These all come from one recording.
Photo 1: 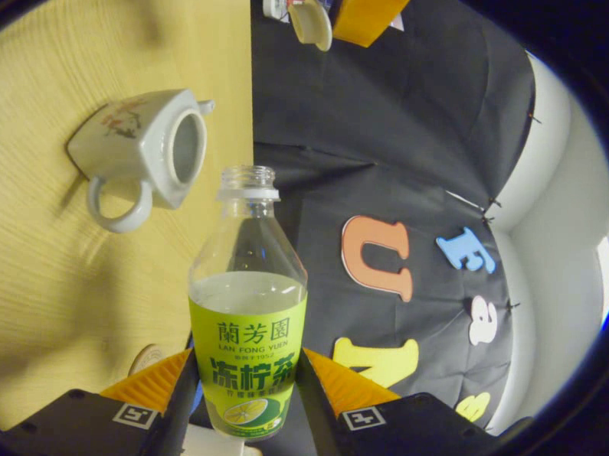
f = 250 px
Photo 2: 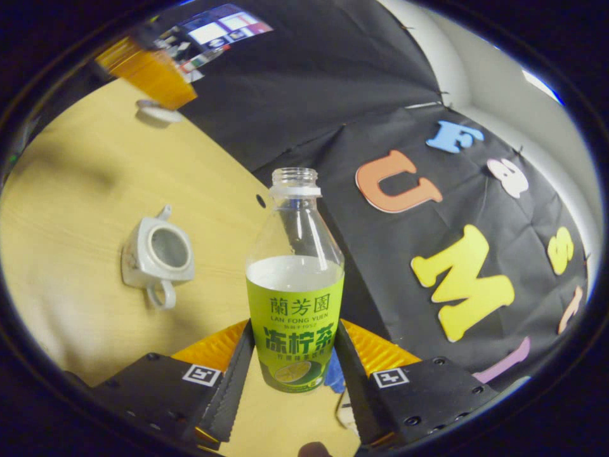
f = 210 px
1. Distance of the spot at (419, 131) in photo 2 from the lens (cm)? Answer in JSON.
{"answer_cm": 87.6}
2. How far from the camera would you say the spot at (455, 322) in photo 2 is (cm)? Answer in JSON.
{"answer_cm": 42.5}
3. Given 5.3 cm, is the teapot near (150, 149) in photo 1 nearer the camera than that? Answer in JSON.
{"answer": false}
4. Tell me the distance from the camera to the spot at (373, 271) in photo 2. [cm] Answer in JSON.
{"answer_cm": 60.5}
